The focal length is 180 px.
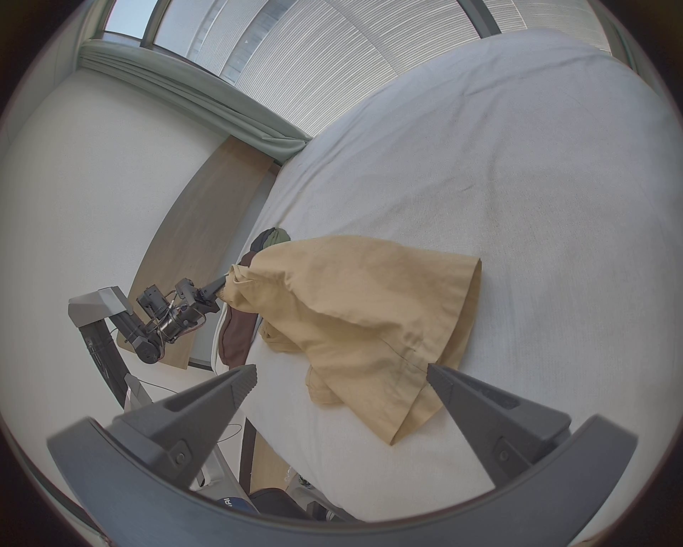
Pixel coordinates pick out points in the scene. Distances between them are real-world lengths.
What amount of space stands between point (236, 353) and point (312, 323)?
0.410 m

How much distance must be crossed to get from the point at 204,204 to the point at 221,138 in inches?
24.00

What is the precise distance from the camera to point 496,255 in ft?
0.518

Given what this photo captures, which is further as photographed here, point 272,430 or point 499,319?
point 272,430

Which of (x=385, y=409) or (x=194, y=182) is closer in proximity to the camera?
(x=385, y=409)

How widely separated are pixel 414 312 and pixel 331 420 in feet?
0.647

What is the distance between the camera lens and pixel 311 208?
1.735 feet

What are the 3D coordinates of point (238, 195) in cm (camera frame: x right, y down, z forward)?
(-65.7, -50.2, 104.0)

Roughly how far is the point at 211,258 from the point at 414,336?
3.525 feet

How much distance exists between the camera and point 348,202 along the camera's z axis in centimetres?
40.1

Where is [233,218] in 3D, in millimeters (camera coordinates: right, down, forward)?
(-654, -335, 1000)

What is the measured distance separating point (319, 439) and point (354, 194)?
0.465m

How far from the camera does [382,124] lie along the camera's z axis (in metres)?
0.463

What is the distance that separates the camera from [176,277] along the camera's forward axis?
74.0 centimetres

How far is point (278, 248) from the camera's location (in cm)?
28.9

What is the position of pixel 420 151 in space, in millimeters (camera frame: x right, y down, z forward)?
(154, -236, 301)

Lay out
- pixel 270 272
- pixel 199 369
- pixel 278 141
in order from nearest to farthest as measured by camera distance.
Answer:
pixel 270 272, pixel 199 369, pixel 278 141

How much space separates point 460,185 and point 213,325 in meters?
1.121

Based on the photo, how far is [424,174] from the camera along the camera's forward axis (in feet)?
0.891

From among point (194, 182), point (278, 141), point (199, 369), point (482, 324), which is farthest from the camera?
point (278, 141)

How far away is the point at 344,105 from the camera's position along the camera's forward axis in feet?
2.972

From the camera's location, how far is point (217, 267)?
0.898 metres
